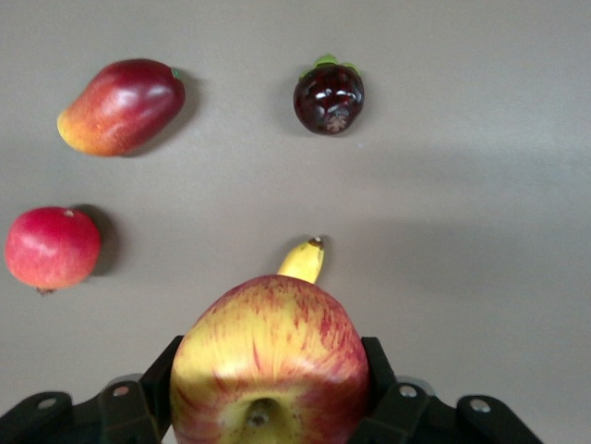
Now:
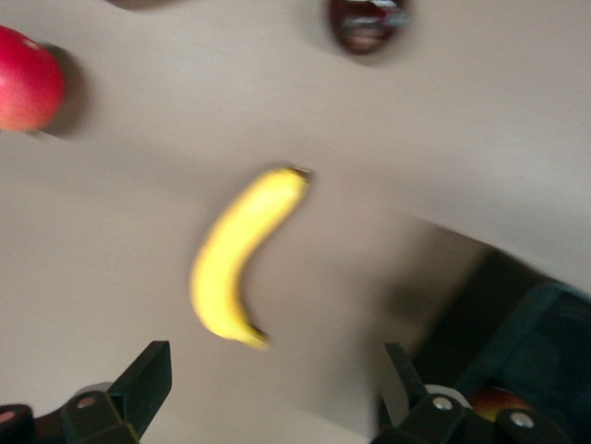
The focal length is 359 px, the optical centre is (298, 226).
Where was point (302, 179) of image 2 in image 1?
[319, 248]
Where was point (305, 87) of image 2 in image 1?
[298, 170]
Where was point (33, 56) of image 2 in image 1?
[73, 222]
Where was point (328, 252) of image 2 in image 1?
[363, 300]
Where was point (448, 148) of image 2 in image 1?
[436, 180]
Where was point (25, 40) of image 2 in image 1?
[64, 211]
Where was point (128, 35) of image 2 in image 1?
[140, 176]
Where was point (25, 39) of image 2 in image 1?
[64, 210]
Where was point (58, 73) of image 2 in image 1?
[93, 227]
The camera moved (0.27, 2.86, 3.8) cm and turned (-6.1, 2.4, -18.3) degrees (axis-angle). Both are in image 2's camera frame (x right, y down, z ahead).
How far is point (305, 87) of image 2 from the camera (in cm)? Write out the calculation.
Match in image 1: (298, 170)
Lens distortion: small
Without the rotation = (298, 170) rotated by (6.1, -2.4, 18.3) degrees = (307, 131)
Disparity in y = 131 − 87 = 44 px
Pixels from centre = 131 − 226 = -95 px
Depth = (focal length × move down − pixels from centre × move ahead) ÷ disparity = (359 × 2.86 − (-95) × 3.8) ÷ 44 = (1026.74 − (-361)) ÷ 44 = 1387.74 ÷ 44 = 31.5 cm
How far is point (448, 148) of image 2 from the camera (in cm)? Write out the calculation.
Match in image 1: (436, 180)
Lens distortion: small
Without the rotation = (436, 180) rotated by (6.1, -2.4, 18.3) degrees = (434, 186)
Disparity in y = 186 − 148 = 38 px
Pixels from centre = 186 − 226 = -40 px
Depth = (focal length × move down − pixels from centre × move ahead) ÷ disparity = (359 × 2.86 − (-40) × 3.8) ÷ 38 = (1026.74 − (-152)) ÷ 38 = 1178.74 ÷ 38 = 31.0 cm
